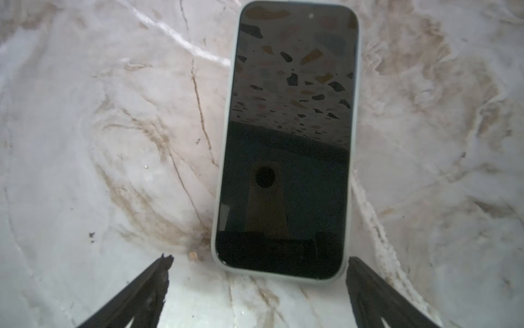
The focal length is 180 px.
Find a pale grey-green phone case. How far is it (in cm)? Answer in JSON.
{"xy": [224, 170], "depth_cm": 10.3}
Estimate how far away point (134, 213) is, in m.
0.114
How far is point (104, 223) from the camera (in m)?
0.114
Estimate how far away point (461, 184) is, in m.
0.109
